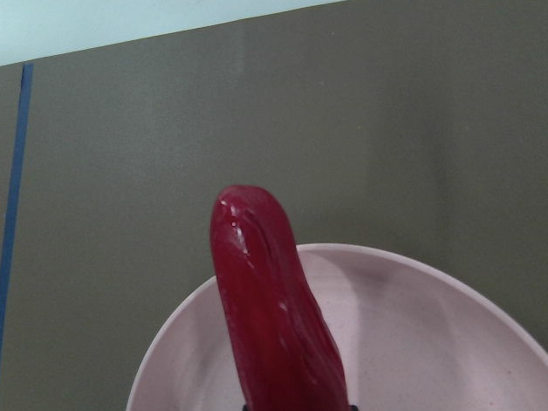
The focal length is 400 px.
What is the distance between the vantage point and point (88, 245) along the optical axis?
25.8 cm

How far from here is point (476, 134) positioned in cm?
18.9

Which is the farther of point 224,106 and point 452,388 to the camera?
point 224,106

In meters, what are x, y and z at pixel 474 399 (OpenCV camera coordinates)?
(0.084, 0.082, 0.170)

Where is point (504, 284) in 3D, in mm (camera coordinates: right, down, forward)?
(101, 35, 177)

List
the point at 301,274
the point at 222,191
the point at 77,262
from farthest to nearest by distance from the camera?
the point at 77,262, the point at 222,191, the point at 301,274

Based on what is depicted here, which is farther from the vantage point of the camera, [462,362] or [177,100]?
[177,100]

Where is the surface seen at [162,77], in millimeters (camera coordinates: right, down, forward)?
(-70, -81, 256)

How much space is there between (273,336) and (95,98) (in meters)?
0.22

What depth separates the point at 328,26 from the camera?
22.2 cm

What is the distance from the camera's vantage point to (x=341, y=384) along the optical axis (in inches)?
5.55

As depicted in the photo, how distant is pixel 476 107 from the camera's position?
7.52 inches

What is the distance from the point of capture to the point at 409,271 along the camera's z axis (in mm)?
170

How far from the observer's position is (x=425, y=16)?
0.20m

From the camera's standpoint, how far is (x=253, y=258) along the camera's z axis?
135 mm

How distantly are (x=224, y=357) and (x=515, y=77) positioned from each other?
19.5 cm

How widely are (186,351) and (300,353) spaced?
94 mm

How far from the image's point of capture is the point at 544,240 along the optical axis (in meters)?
0.17

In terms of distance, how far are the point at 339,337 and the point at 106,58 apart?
0.23 metres

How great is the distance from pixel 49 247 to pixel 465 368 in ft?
0.84

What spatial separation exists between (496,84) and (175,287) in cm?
19.6

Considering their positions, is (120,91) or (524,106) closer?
(524,106)

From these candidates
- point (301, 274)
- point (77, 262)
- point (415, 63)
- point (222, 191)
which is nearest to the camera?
point (301, 274)
